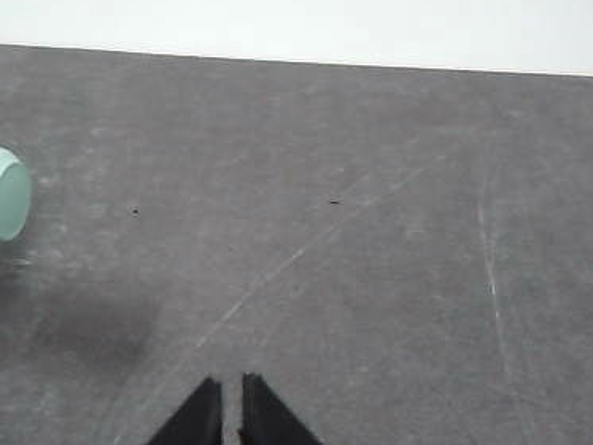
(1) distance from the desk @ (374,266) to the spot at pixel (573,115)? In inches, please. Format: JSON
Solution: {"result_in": 13.0}
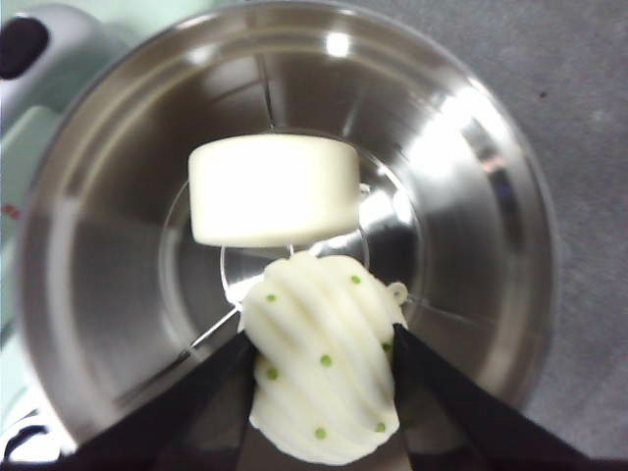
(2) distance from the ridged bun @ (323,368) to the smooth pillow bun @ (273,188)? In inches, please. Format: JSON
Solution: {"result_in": 2.2}
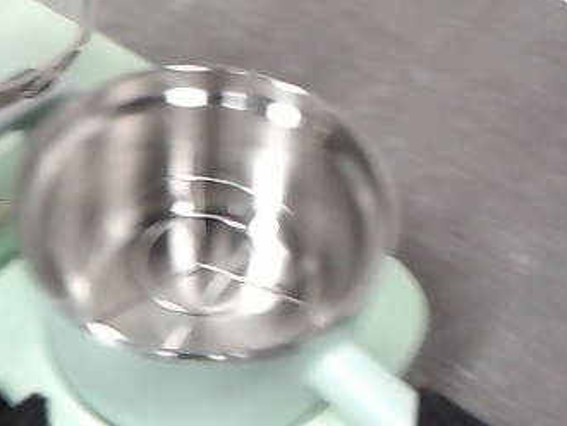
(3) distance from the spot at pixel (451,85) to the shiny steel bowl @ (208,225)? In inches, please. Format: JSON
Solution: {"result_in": 11.7}
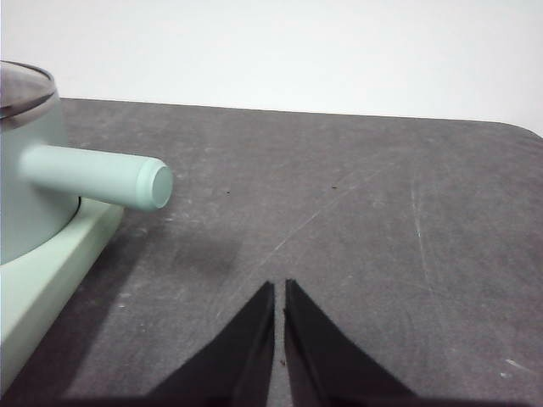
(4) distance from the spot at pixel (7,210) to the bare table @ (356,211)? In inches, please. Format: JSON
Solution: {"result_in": 12.3}
